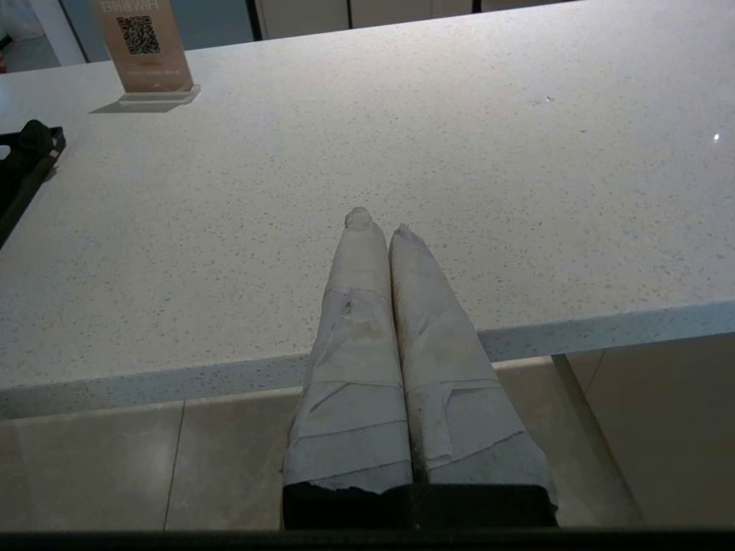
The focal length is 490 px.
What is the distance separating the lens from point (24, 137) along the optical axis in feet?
1.54

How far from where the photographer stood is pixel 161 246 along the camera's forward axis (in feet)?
1.23

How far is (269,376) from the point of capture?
0.31 meters

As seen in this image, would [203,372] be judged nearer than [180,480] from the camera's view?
Yes

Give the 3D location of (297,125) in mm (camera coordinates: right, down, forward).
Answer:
(-73, -154, 504)

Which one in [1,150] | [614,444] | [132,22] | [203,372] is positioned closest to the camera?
[203,372]

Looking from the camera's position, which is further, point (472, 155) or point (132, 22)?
point (132, 22)

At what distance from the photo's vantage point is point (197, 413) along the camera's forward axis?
1284 mm

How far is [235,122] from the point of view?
0.51 m

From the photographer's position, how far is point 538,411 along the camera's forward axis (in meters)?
1.23

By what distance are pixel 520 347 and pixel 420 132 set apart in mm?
256

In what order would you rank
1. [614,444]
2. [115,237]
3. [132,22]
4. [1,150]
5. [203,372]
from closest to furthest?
[203,372]
[115,237]
[1,150]
[132,22]
[614,444]

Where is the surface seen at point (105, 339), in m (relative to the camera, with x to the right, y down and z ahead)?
(-0.171, 0.042, 0.310)

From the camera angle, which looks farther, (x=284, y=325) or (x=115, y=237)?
(x=115, y=237)

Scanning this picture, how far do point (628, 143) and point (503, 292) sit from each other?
0.23 meters

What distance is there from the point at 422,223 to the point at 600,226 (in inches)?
5.14

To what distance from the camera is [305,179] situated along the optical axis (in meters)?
0.43

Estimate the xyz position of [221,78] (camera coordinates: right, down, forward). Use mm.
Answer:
(-181, -243, 596)

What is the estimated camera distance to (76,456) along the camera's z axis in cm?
119.2

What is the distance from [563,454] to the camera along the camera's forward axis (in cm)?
116.0

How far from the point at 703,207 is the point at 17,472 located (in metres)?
1.45

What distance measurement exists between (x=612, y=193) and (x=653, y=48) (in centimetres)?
30.9

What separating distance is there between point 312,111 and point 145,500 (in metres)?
1.03
